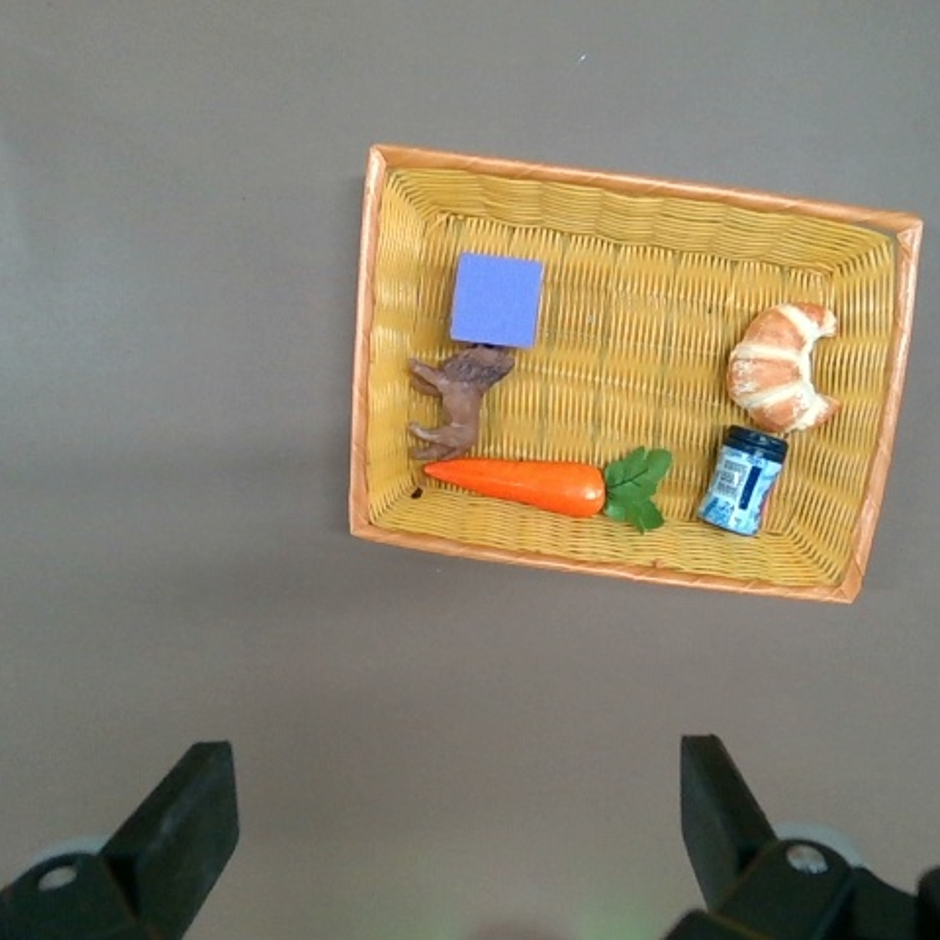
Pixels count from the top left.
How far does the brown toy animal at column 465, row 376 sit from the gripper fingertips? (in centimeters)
43.6
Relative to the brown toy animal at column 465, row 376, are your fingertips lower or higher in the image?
lower
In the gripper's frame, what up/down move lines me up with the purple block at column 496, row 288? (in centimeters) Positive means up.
14.5
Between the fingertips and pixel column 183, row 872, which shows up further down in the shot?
pixel column 183, row 872
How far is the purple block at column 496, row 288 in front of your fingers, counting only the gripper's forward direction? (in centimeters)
38.9
